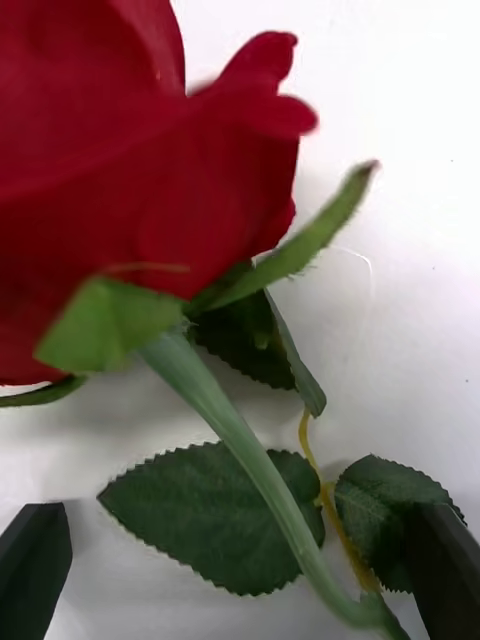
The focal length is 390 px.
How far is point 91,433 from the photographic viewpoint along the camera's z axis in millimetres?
106

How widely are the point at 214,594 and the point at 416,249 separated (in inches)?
4.48

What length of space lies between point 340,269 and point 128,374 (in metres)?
0.07

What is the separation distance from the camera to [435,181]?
0.370 feet

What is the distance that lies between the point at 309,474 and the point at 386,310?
0.166 feet

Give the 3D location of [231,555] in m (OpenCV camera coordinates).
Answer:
(-0.002, 0.059, 0.097)

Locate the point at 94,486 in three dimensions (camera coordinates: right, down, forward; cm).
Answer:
(-3.9, 4.5, 10.6)

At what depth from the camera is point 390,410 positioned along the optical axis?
0.11 meters

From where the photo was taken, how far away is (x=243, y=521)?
0.10 meters

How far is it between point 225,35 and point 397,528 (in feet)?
0.46

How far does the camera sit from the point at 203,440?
0.11 meters

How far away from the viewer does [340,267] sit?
0.364ft

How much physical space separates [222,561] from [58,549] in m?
0.04

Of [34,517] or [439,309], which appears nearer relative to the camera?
[34,517]

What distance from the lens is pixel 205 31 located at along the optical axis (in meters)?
0.11

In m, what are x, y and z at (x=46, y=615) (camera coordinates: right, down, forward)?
(-0.045, 0.069, 0.091)

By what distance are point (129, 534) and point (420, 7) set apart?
0.17m

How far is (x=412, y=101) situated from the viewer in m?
0.11

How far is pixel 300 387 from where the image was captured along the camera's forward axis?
0.10 meters
